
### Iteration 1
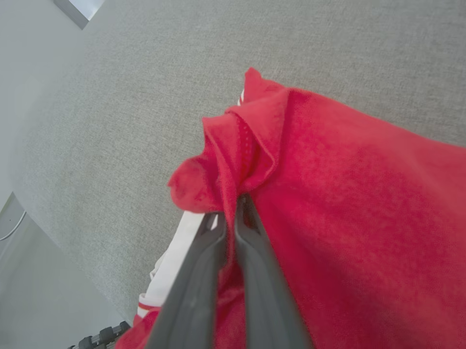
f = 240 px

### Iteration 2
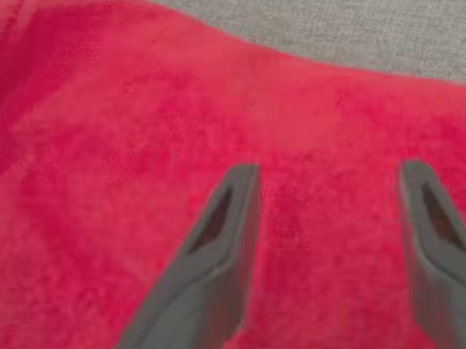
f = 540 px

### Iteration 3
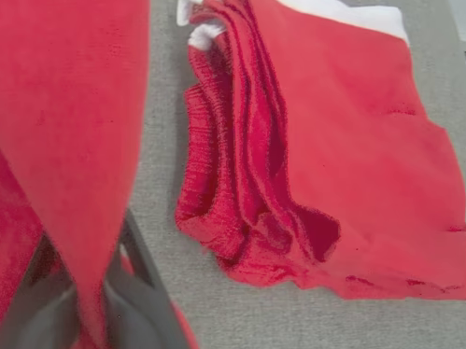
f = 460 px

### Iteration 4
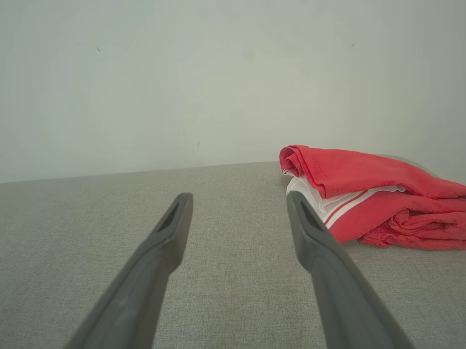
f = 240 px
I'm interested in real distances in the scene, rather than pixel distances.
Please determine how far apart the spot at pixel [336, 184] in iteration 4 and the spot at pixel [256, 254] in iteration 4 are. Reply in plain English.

Estimated: 0.120 metres.

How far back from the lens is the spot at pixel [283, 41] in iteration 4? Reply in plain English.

That's 0.554 metres.

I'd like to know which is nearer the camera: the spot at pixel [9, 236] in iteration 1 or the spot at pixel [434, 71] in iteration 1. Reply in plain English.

The spot at pixel [434, 71] in iteration 1 is the nearer one.

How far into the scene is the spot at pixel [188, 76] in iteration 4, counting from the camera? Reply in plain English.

I'd say 0.596 metres.

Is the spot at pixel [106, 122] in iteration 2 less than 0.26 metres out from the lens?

Yes.

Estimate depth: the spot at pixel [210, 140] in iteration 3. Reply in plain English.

0.220 metres, roughly.

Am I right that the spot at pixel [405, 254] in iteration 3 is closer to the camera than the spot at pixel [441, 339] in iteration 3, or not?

Yes.

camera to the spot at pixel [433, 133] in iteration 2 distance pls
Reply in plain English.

0.140 metres or so.

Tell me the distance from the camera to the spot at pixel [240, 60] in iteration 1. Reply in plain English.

Roughly 0.220 metres.

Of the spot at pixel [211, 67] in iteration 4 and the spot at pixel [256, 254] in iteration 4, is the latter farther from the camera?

No.

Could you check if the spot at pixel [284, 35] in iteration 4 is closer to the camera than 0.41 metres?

No.

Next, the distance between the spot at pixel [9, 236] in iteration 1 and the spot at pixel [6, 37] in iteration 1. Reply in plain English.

It's about 0.716 metres.

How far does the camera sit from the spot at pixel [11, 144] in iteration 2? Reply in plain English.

0.178 metres or so.

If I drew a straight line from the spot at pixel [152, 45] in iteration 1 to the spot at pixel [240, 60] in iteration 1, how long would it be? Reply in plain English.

Best guess: 0.146 metres.

